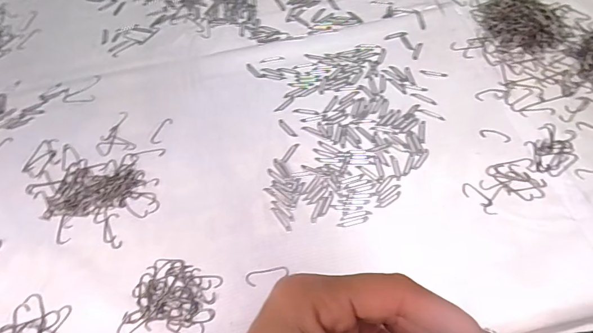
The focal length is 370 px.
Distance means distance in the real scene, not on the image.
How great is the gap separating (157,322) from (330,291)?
0.887ft

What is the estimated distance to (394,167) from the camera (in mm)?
420

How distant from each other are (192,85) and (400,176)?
294mm

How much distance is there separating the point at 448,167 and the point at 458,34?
0.214 metres

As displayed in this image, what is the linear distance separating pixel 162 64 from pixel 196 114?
0.107 m

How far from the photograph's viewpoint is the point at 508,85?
467mm

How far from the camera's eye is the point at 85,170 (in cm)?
44.0

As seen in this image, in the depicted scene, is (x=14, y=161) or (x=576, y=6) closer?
(x=14, y=161)

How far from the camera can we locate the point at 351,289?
0.474 feet

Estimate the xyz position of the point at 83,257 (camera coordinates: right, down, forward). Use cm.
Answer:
(-22.2, 9.5, 38.8)

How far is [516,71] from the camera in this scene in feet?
1.575

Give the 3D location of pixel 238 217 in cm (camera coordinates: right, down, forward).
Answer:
(-6.2, 5.6, 40.1)

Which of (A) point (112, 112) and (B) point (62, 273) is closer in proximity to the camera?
(B) point (62, 273)

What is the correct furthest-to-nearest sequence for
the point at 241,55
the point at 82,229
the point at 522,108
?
the point at 241,55 → the point at 522,108 → the point at 82,229

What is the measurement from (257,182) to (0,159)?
1.059 ft

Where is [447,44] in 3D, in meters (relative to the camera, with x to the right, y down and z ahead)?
(0.206, -0.167, 0.507)

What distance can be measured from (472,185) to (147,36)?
48.9 centimetres

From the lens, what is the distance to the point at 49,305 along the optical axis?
36.6 centimetres

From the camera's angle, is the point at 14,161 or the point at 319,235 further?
the point at 14,161

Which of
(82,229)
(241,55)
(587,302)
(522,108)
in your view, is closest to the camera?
(587,302)

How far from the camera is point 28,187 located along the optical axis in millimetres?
431

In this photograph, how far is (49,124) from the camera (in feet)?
1.573

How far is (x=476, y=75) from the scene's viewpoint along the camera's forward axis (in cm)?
47.7
